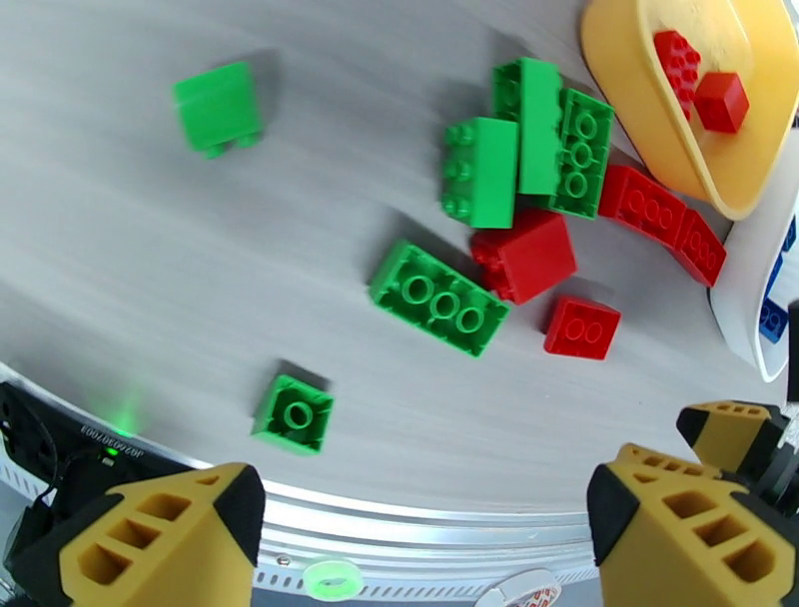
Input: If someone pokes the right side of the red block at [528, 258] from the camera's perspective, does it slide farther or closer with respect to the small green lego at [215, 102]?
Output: closer
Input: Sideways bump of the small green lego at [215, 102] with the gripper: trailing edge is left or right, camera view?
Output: right
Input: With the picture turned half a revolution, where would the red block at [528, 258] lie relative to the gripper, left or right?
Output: left
